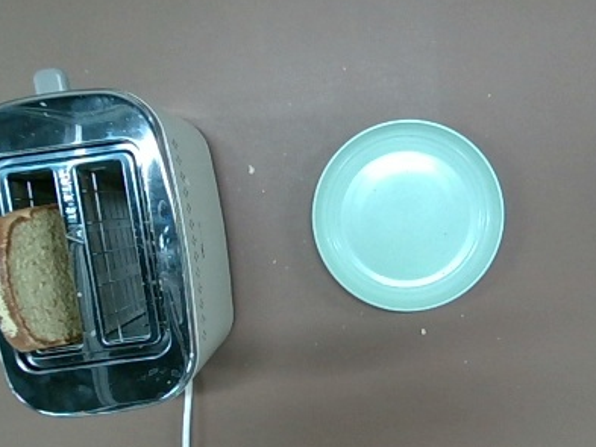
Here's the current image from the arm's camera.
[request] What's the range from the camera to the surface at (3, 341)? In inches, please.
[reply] Looks like 18 inches.
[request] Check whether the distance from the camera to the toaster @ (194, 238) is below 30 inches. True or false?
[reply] True.
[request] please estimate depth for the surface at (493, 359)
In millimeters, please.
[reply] The camera is 622 millimeters from the surface at (493, 359).
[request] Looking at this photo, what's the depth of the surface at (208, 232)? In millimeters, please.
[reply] 546 millimeters.
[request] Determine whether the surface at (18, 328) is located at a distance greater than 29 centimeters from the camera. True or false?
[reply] True.
